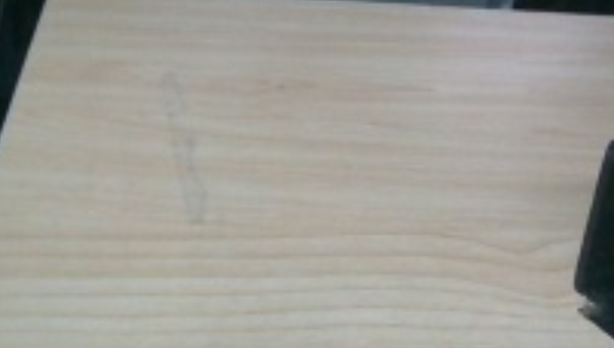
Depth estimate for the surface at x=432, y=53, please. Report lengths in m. ~0.464 metres
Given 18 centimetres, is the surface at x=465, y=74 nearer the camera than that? no
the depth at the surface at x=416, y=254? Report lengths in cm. ~25.3 centimetres
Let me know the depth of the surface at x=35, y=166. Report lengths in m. ~0.258 metres
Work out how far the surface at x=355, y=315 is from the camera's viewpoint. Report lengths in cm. ~21.7 centimetres
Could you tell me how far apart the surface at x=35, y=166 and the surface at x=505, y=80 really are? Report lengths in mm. ~300 millimetres
